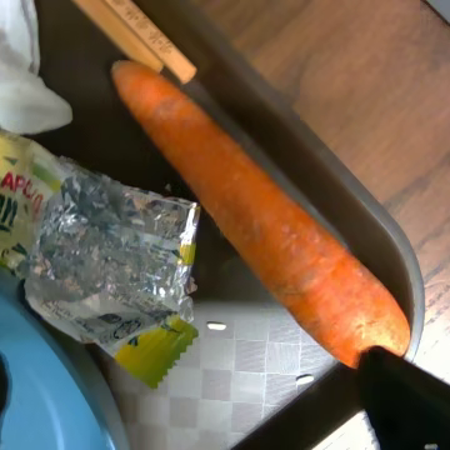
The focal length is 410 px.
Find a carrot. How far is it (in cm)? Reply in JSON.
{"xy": [343, 306], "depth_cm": 12.3}
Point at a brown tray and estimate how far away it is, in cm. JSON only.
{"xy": [225, 394], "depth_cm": 15.8}
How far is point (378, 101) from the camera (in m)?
0.148
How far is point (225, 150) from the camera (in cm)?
13.1
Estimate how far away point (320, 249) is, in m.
0.124
